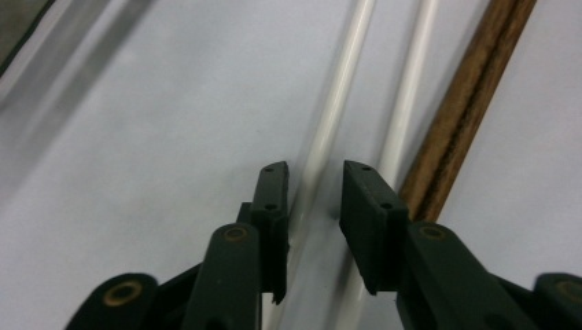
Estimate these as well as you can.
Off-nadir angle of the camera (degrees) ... 6°
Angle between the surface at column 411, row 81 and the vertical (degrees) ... 90°
